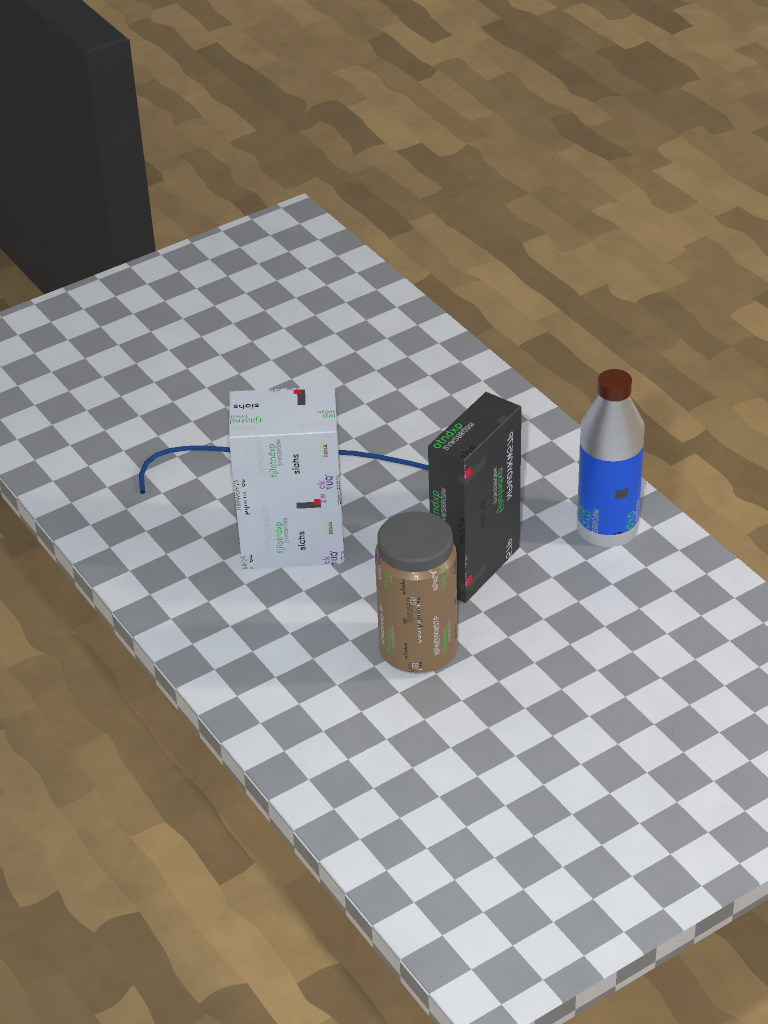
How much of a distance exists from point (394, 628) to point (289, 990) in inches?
28.02

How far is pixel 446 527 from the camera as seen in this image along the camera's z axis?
5.945 ft

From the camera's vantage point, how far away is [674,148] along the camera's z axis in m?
3.661

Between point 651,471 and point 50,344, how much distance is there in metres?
1.077

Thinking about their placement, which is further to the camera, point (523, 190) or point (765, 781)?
point (523, 190)

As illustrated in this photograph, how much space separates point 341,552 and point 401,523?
167 millimetres

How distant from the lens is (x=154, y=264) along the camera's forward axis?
235.3cm

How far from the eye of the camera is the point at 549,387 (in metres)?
3.183

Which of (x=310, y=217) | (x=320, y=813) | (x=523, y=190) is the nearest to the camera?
(x=320, y=813)

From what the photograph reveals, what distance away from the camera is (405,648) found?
6.071 feet

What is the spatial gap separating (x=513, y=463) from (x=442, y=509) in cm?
8.2

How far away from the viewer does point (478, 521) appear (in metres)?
1.895

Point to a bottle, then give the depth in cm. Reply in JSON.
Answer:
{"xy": [610, 464], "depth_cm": 192.2}

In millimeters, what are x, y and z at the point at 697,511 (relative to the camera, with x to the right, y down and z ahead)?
(434, -1, 2967)

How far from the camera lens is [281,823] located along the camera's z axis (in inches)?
69.49

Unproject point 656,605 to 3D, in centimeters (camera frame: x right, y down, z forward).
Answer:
(24.6, 8.4, 192.9)

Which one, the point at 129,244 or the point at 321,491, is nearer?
the point at 321,491

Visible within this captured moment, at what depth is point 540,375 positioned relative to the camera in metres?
3.205
